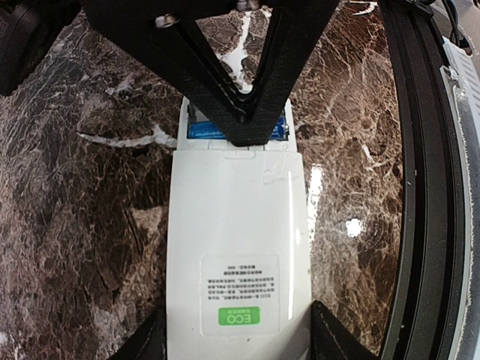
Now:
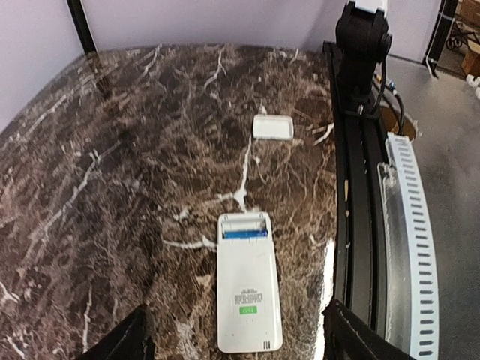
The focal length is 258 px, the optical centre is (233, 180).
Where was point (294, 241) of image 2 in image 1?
[336, 152]
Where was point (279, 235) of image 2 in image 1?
[309, 136]
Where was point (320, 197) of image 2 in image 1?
[373, 86]
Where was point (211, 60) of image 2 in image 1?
out of view
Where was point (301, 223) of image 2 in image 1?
[346, 120]
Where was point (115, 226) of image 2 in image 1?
[14, 114]
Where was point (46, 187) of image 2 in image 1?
out of view
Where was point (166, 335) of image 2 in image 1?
[75, 331]
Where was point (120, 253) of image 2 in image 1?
[10, 162]
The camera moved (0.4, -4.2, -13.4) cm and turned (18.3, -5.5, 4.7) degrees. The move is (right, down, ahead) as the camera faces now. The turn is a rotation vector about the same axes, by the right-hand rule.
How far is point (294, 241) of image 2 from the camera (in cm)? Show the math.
Match in image 1: (336, 152)
Lens distortion: too large to triangulate
Estimated depth ~ 25.5 cm
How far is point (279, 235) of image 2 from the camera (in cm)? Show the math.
Match in image 1: (309, 136)
Lens distortion: small
Corrected for the turn = (309, 136) rotated by (-18.3, 5.5, -4.7) degrees = (336, 212)
Shift in x = 336 - 279 = 57 px
Pixels from centre = 336 - 233 = 103 px
Depth = (focal length * move right - pixels from centre * move ahead) / shift = (258 * 0.4 - 103 * (-13.4)) / 57 = (103.2 - (-1380.2)) / 57 = 1483.4 / 57 = 26.0 cm
